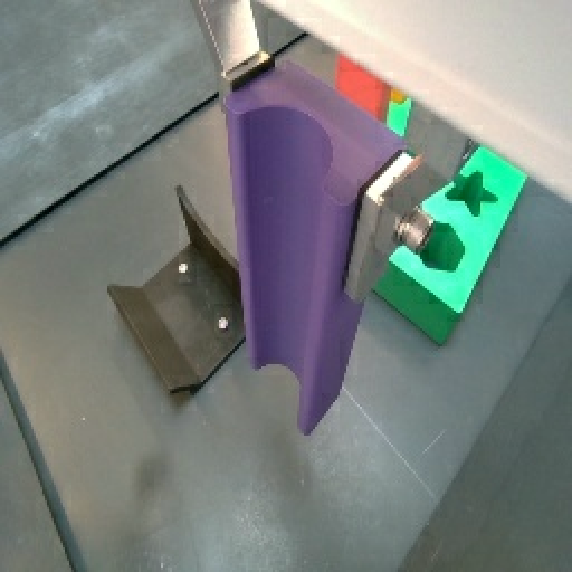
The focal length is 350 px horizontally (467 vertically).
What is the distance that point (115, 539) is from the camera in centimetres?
29.4

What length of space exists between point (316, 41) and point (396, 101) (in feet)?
0.776

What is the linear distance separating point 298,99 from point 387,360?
0.270 metres

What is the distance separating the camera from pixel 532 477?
26.1cm

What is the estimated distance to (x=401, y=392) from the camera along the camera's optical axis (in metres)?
0.341

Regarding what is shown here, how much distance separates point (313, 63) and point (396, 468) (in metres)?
0.494

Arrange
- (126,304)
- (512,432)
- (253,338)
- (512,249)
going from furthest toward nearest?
(512,249), (126,304), (512,432), (253,338)

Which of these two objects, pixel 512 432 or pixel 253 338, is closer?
pixel 253 338

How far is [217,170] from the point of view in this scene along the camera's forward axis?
483 millimetres

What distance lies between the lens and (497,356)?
35.2 cm

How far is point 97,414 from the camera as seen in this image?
342 millimetres

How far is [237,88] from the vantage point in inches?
5.28

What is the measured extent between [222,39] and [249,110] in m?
0.023

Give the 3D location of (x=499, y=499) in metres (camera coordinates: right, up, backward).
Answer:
(0.167, -0.121, -0.264)

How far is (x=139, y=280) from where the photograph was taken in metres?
0.408

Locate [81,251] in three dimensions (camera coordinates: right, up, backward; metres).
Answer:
(-0.245, 0.034, -0.430)

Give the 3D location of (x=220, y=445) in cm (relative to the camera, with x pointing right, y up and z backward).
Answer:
(-5.5, -11.0, -32.5)

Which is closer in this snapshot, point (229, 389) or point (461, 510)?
point (461, 510)

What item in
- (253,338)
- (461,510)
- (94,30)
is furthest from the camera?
(94,30)

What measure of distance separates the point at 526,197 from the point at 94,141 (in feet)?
1.884

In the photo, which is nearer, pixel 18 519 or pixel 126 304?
pixel 18 519

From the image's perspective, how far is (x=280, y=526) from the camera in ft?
0.967

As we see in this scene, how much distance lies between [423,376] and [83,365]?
1.144ft
